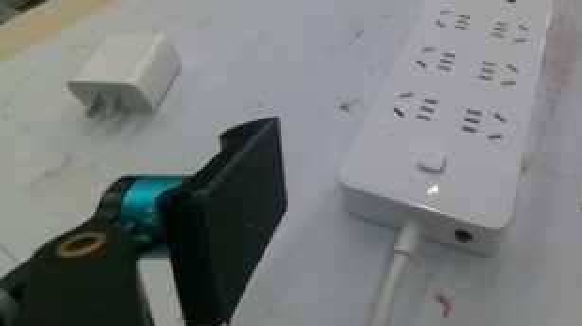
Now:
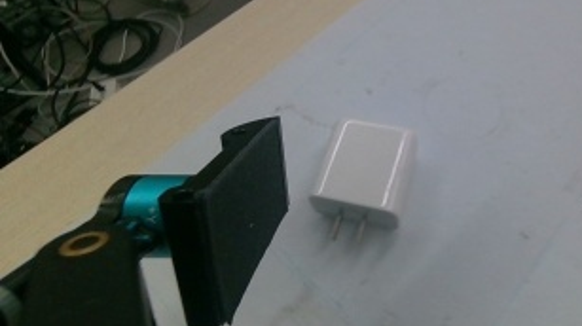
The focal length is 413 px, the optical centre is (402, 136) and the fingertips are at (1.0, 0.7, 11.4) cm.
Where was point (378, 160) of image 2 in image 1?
[130, 55]
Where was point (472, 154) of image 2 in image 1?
[231, 59]
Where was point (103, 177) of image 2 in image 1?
out of view
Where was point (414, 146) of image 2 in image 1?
[172, 52]
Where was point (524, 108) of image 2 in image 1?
[280, 27]
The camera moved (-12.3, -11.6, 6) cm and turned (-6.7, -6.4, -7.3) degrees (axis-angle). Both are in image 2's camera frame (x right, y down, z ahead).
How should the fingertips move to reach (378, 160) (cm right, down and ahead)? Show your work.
In image 1: (130, 55)
Lens distortion: small
Corrected for the turn = (130, 55) rotated by (6.7, 6.4, 7.3) degrees = (199, -20)
Shift in y = -20 − 160 = -180 px
Pixels from centre = -20 − 136 = -156 px
Depth = (focal length × move down − pixels from centre × move ahead) / shift = (413 × (-11.6) − (-156) × 6) / (-180) = (-4790.8 − (-936)) / (-180) = -3854.8 / (-180) = 21.4 cm
Right of the camera = (x − centre x) × depth / focal length = (378 − 402) × 21.4 / 413 = -1.2 cm
Down from the camera = (y − centre y) × depth / focal length = (160 − 136) × 21.4 / 413 = 1.2 cm
From the fingertips = (right, down, depth) − fingertips = (-1.2, 1.2, 21.4) − (1.0, 0.7, 11.4) = (-2.2, 0.5, 10.0) cm
Would closing now pinch that exact spot? no
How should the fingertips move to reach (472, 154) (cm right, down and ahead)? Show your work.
In image 1: (231, 59)
Lens distortion: small
Corrected for the turn = (231, 59) rotated by (6.7, 6.4, 7.3) degrees = (292, -7)
Shift in x = 292 − 472 = -180 px
Pixels from centre = 292 − 402 = -110 px
Depth = (focal length × move right − pixels from centre × move ahead) / shift = (413 × (-12.3) − (-110) × 6) / (-180) = (-5079.9 − (-660)) / (-180) = -4419.9 / (-180) = 24.6 cm
Right of the camera = (x − centre x) × depth / focal length = (472 − 402) × 24.6 / 413 = 4.2 cm
Down from the camera = (y − centre y) × depth / focal length = (154 − 136) × 24.6 / 413 = 1.1 cm
From the fingertips = (right, down, depth) − fingertips = (4.2, 1.1, 24.6) − (1.0, 0.7, 11.4) = (3.2, 0.4, 13.2) cm
Would closing now pinch that exact spot? no
